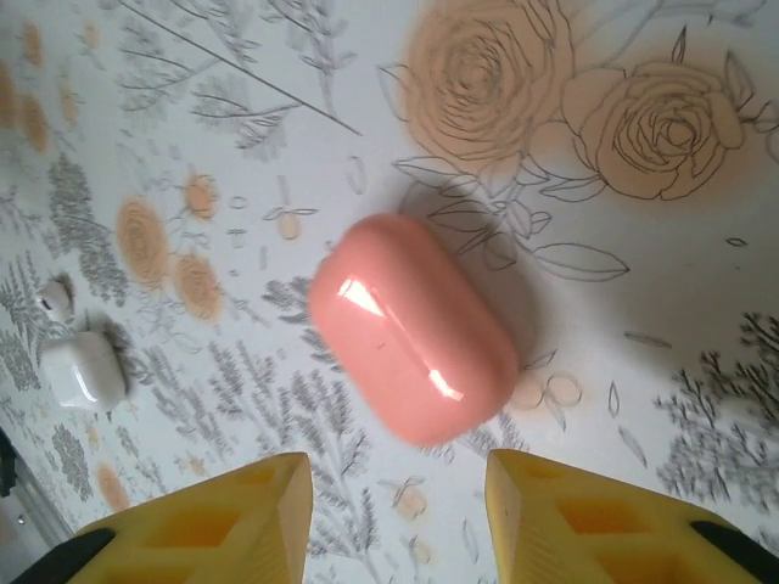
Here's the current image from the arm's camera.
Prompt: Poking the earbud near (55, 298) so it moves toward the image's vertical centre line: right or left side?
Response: left

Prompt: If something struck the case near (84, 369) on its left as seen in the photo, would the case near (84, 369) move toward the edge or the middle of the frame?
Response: the middle

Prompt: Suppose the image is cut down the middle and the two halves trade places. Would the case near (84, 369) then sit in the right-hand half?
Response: yes

